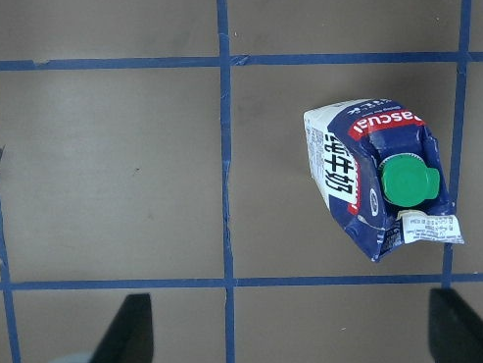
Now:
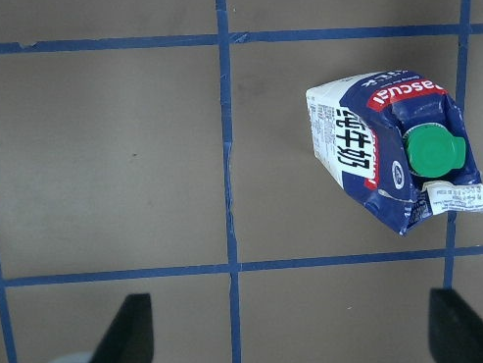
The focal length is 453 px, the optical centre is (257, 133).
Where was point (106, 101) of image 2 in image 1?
[112, 117]
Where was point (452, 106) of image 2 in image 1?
[428, 137]
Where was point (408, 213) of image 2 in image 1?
[380, 240]
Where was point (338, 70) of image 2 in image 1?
[336, 94]
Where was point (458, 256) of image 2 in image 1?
[456, 282]
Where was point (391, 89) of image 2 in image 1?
[371, 119]
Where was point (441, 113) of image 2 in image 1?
[418, 144]
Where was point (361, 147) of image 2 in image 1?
[345, 172]
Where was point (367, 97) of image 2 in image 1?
[349, 125]
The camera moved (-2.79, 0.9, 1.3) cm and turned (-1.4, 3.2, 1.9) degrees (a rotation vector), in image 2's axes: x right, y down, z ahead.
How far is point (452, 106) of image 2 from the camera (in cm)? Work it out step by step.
Match in image 1: (428, 137)
Lens distortion: small
With the camera's turn undone = (428, 137) rotated by (1.4, -3.2, -1.9) degrees = (400, 121)
Shift in x = 400 - 452 = -52 px
Pixels from centre = 400 - 257 = 143 px
Depth = (focal length * move right - pixels from centre * move ahead) / shift = (453 * (-2.79) - 143 * 1.3) / (-52) = (-1263.87 - 185.9) / (-52) = -1449.77 / (-52) = 27.9 cm
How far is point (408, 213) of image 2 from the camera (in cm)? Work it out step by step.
Match in image 1: (380, 240)
Lens distortion: small
With the camera's turn undone = (380, 240) rotated by (1.4, -3.2, -1.9) degrees = (356, 223)
Shift in x = 356 - 408 = -52 px
Pixels from centre = 356 - 257 = 99 px
Depth = (focal length * move right - pixels from centre * move ahead) / shift = (453 * (-2.79) - 99 * 1.3) / (-52) = (-1263.87 - 128.7) / (-52) = -1392.57 / (-52) = 26.8 cm
